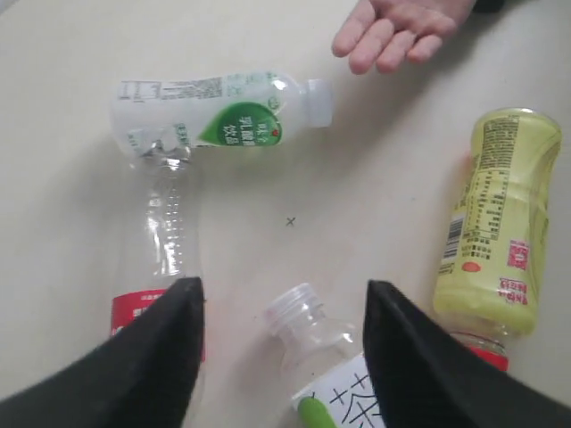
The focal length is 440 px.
Prompt: Tell me the distance from the camera to the surface at (x=469, y=50). In inches, please. A rough figure will do.
Response: about 17 inches

Prompt: Estimate depth: the surface at (x=46, y=350). In inches, please. A rough figure will do.
Response: about 13 inches

Prompt: If I'm looking through this camera, how far away is the surface at (x=464, y=133), in inches? A rough figure will do.
Response: about 15 inches

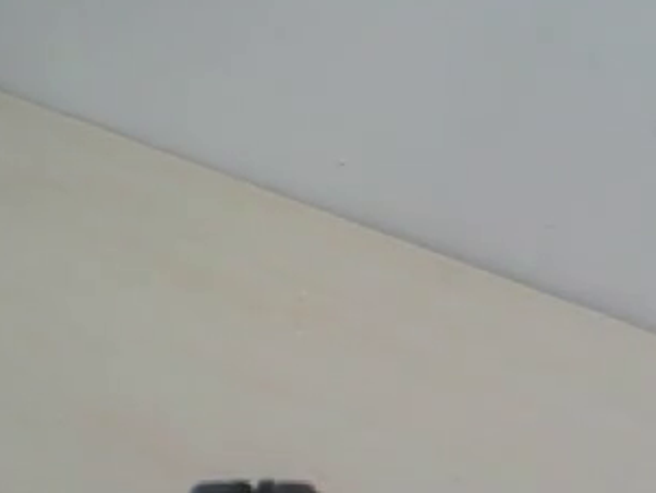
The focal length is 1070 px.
Prompt: Tell me the distance from the camera to the surface at (x=99, y=129). In inches, please. A rough figure will do.
Response: about 28 inches

Prompt: Estimate depth: the surface at (x=465, y=358). In inches, please. A rough figure will do.
Response: about 24 inches

Prompt: If I'm looking through this camera, how far away is the surface at (x=443, y=193), in inches? A rough figure will do.
Response: about 28 inches

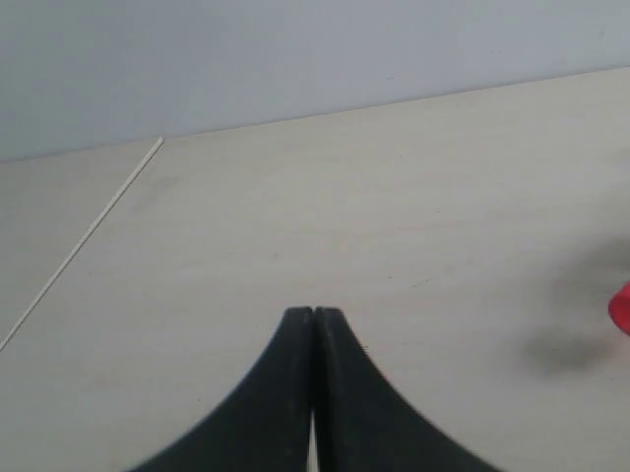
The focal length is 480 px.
Prompt: Tell me the distance from the camera to the surface at (x=283, y=21). In inches, please. A rough figure will do.
Response: about 24 inches

Prompt: Estimate depth: the surface at (x=485, y=200). In inches, please. A rough figure will do.
Response: about 17 inches

Prompt: If I'm looking through this camera, how far away is the surface at (x=529, y=176), in inches? A rough figure will do.
Response: about 18 inches

